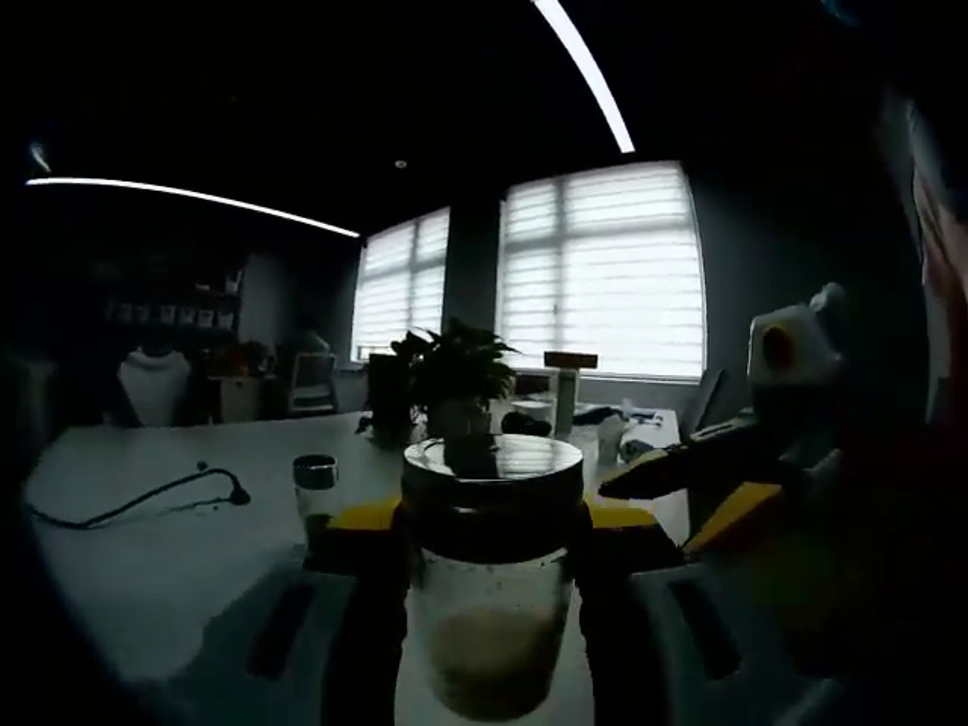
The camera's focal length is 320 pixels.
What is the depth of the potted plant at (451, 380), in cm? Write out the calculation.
Actual size ≈ 29.4 cm
Edge pixels: (410, 395), (503, 363)
Apparent size = √((503 − 410)² + (395 − 363)²) = 98 px
Distance = focal length × actual size ÷ apparent size = 320 × 29.4 ÷ 98 = 96.0 cm
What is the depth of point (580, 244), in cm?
241.6
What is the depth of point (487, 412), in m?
0.926
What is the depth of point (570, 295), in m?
2.455
